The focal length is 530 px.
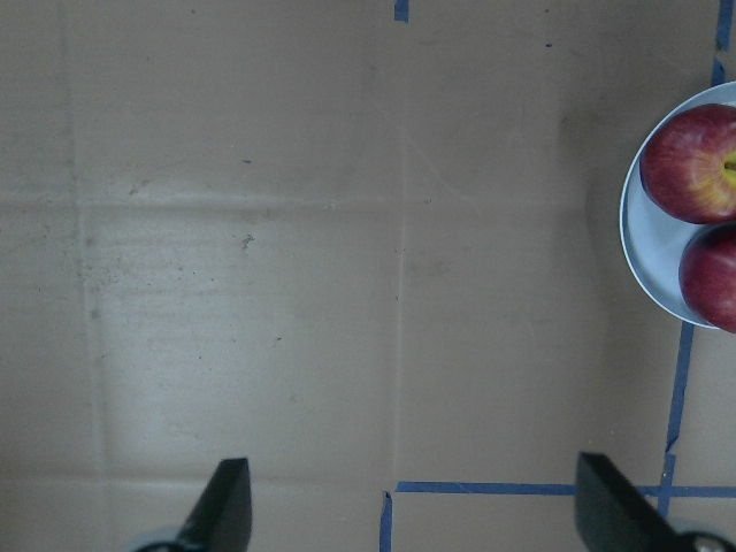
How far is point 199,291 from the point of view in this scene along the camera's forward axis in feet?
1.386

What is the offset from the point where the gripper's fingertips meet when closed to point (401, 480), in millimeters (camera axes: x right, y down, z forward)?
(12, 116, 290)

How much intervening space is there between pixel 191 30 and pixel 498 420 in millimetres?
386

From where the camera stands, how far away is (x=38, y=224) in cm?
41.3

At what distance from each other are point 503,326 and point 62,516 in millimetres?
412

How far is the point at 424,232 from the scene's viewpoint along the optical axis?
41.4 cm

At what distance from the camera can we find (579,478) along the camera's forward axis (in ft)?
0.472

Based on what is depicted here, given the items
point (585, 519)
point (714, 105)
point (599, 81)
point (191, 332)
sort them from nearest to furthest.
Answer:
point (585, 519)
point (714, 105)
point (599, 81)
point (191, 332)

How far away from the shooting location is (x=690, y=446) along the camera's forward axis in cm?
44.3

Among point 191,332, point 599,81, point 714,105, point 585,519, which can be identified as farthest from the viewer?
point 191,332

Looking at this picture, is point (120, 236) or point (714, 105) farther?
point (120, 236)

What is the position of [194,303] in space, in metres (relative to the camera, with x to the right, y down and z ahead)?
(-0.144, 0.024, 0.424)

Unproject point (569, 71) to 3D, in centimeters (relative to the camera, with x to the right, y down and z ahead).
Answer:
(14.4, -14.8, 39.3)

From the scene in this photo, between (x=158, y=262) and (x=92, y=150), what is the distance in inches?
3.83

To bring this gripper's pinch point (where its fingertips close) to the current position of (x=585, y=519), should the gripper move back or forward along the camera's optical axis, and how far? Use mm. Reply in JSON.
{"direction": "back", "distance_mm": 21}

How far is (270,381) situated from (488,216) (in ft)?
0.718

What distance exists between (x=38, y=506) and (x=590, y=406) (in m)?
0.478

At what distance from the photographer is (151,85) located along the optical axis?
0.395m

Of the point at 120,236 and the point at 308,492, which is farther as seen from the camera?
the point at 308,492

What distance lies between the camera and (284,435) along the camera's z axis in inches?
17.46

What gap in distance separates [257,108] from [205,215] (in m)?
0.091

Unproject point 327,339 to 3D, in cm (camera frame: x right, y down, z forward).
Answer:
(-3.9, 5.4, 42.9)

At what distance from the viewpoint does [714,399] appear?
436mm

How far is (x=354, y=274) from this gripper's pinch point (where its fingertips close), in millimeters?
268

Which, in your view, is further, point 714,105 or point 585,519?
point 714,105

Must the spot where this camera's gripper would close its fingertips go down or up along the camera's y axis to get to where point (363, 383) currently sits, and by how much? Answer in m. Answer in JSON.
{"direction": "down", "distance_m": 0.031}

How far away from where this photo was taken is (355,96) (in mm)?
396
